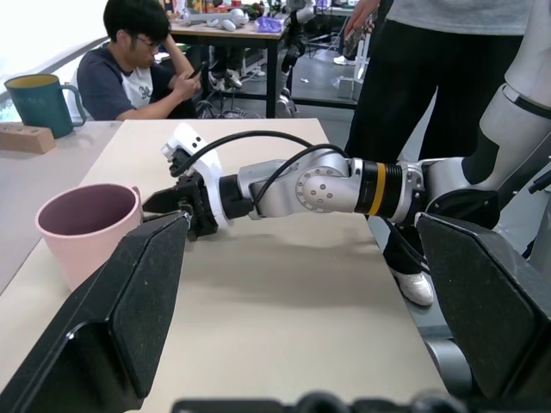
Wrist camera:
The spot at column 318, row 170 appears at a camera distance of 14 inches.
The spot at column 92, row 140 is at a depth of 26 inches.
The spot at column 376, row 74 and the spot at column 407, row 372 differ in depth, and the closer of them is the spot at column 407, row 372.
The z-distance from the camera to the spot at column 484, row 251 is 3 inches.
